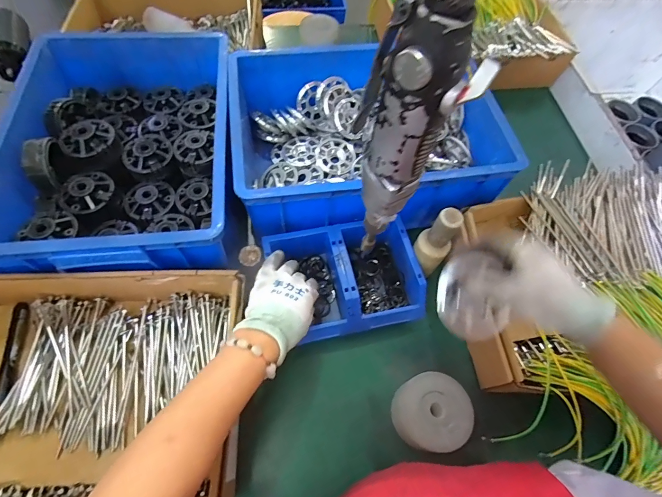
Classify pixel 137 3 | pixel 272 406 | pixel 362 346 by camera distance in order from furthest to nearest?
pixel 137 3 → pixel 362 346 → pixel 272 406

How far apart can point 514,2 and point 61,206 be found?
1.002 metres

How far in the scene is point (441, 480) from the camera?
11.81 inches

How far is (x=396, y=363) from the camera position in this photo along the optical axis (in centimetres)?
53.4

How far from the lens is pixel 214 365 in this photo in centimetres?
34.1

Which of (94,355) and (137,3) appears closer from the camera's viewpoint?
(94,355)

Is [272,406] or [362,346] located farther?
[362,346]

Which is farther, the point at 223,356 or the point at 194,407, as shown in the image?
the point at 223,356

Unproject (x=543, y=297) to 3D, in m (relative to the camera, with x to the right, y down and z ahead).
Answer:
(0.192, 0.044, 0.316)

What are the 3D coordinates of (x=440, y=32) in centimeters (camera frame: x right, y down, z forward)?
(4.8, -9.4, 15.1)

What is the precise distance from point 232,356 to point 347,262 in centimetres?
20.8

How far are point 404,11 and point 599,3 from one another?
112.9 cm

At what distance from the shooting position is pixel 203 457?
293 millimetres

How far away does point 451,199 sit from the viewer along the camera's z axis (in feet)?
1.811

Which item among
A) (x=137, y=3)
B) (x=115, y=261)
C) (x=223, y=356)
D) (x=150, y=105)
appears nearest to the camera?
(x=223, y=356)

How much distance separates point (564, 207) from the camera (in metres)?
0.524

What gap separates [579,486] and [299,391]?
12.81 inches

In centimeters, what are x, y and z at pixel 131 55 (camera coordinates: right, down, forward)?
(-35.1, -33.8, 61.3)

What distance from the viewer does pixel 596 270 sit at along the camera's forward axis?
0.501 metres

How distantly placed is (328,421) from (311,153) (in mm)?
434

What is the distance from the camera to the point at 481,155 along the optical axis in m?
0.584

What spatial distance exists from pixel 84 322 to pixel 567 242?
687 millimetres

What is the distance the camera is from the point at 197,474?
28.8 centimetres
